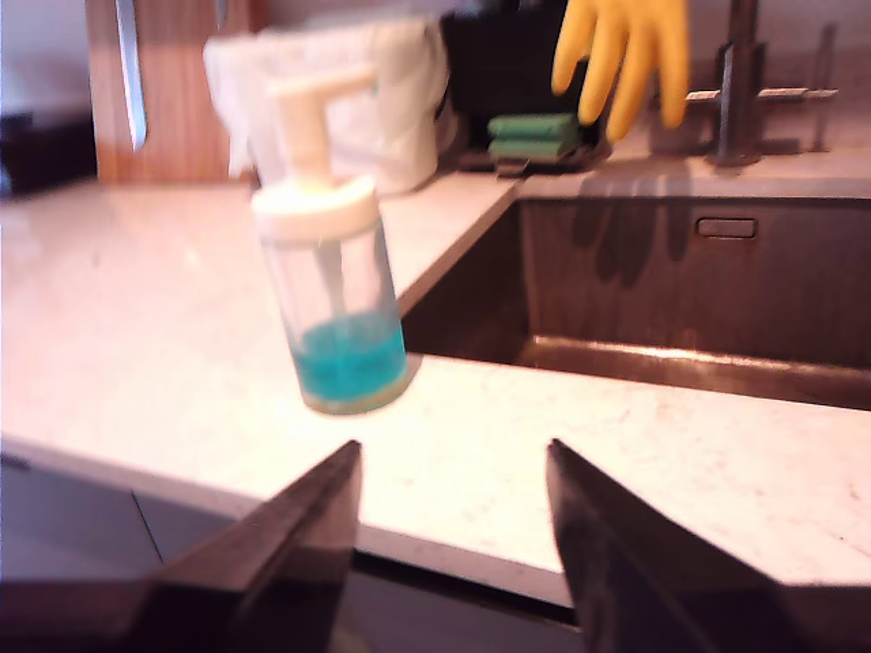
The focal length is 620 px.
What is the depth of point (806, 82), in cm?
65.7
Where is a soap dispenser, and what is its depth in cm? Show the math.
Pixel: (319, 221)
Endpoints: (306, 78), (343, 412)
Size in pixels = sqrt((343 - 306)**2 + (412 - 78)**2) = 336 px
True size ~ 16.1 cm
Distance from the camera = focal length * true size / size in pixels = 620 * 16.1 / 336 = 29.7 cm
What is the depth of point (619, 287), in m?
0.725
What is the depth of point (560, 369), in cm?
73.7
